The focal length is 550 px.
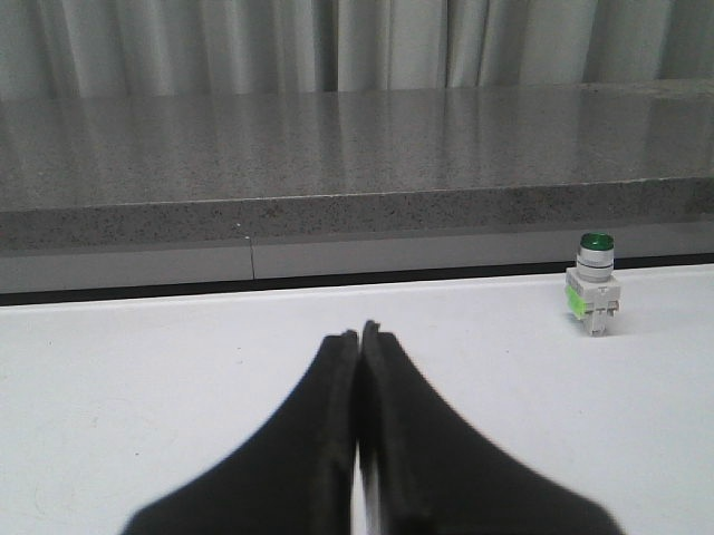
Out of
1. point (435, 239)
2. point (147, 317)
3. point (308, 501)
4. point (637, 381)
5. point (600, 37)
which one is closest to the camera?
point (308, 501)

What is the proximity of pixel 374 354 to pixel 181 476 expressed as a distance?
0.271 meters

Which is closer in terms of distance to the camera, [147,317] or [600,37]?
[147,317]

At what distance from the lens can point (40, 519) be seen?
302 mm

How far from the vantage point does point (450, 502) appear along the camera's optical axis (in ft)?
0.200

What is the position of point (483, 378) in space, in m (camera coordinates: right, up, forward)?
(0.093, -0.100, 0.405)

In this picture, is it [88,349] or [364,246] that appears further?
[364,246]

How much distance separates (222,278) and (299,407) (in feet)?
1.529

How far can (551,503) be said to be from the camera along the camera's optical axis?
61mm

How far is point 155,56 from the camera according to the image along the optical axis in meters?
1.070

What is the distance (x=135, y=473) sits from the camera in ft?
1.088

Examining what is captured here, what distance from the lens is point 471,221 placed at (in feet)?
1.705

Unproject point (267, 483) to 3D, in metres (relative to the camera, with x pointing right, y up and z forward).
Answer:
(-0.011, -0.029, 0.066)

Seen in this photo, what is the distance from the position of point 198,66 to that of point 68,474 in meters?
0.938

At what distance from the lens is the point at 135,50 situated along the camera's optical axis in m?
1.085

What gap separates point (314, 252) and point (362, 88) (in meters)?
0.683

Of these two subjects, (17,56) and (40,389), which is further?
(17,56)

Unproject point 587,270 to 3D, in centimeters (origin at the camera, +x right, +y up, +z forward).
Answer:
(18.1, -2.2, 43.3)

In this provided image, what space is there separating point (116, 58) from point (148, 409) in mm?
907

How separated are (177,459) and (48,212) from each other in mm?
268

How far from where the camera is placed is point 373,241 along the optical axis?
1.736 ft

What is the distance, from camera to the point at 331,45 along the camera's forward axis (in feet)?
3.588

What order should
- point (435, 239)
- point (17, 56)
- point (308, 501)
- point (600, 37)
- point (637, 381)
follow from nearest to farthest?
point (308, 501) → point (637, 381) → point (435, 239) → point (17, 56) → point (600, 37)
